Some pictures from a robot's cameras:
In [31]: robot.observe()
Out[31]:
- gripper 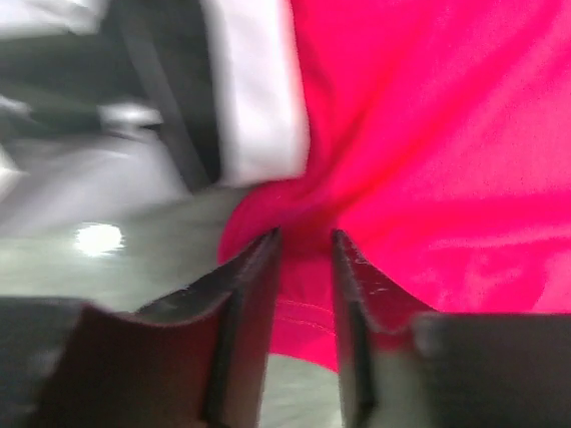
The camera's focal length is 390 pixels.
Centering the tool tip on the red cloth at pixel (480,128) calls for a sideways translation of 70 mm to the right.
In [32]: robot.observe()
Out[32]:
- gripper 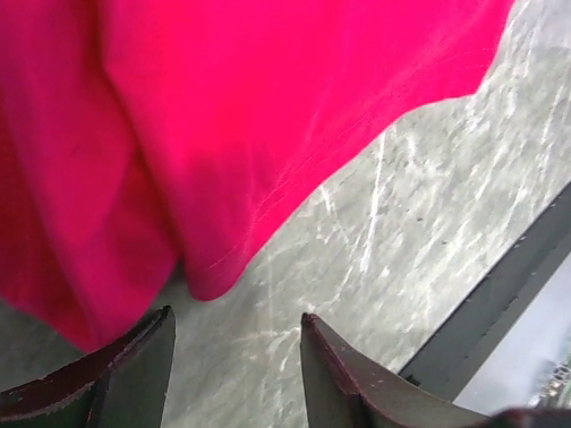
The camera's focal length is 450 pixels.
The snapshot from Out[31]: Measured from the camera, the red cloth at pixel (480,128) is 155 mm away.
